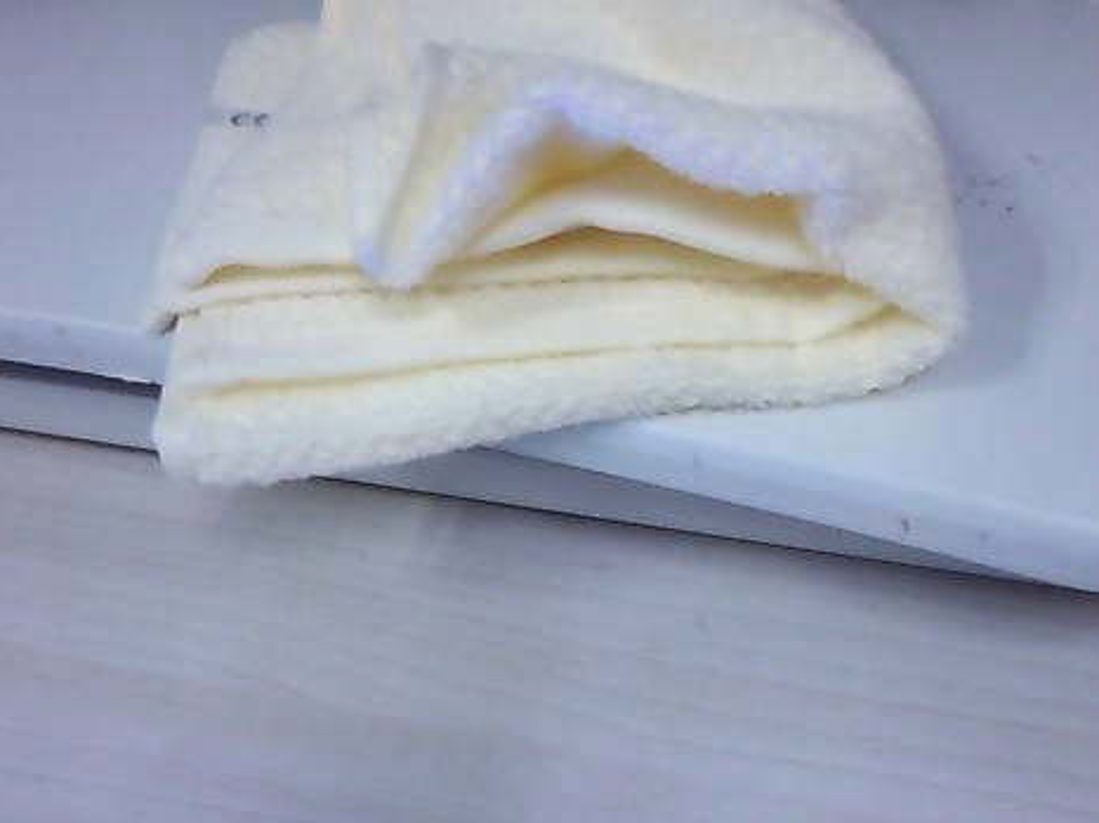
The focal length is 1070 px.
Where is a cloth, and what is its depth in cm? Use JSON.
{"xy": [475, 222], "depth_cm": 22.7}
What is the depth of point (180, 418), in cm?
23.6
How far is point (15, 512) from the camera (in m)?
0.322
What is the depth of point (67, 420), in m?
0.316
